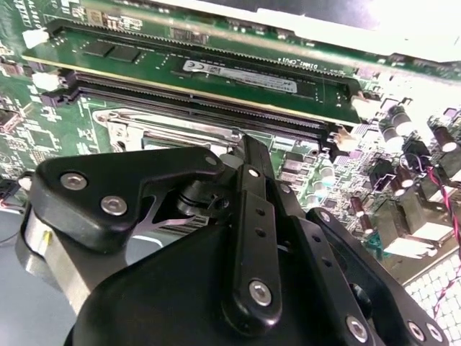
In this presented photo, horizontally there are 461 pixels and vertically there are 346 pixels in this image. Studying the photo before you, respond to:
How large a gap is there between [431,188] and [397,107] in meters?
0.054

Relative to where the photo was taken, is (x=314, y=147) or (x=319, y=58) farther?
(x=314, y=147)

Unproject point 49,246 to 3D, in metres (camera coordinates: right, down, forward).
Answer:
(-0.046, 0.019, 0.072)

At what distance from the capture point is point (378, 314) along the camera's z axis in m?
0.086

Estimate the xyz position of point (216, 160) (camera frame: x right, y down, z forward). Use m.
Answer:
(-0.005, -0.004, 0.115)

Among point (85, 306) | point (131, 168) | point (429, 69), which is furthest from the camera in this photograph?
point (429, 69)

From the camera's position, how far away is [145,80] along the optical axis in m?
0.108

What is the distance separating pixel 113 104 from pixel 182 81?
68mm

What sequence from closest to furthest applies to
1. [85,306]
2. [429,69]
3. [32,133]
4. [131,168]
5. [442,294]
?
1. [85,306]
2. [131,168]
3. [429,69]
4. [442,294]
5. [32,133]

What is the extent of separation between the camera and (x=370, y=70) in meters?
0.126

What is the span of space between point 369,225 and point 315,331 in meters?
0.147

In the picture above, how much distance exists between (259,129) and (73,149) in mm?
126

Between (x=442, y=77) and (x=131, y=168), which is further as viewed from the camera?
(x=442, y=77)

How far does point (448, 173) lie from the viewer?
14.8 centimetres

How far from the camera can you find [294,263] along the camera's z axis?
0.283 feet

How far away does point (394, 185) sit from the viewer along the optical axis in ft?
0.538

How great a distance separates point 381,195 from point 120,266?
16.9cm

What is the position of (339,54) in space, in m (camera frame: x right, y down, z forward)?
(0.047, -0.050, 0.123)

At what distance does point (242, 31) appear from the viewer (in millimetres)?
122

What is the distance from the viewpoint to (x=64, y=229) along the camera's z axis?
0.069 metres

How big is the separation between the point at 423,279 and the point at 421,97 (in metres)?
0.112

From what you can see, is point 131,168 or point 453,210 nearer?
point 131,168

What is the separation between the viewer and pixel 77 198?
0.067m
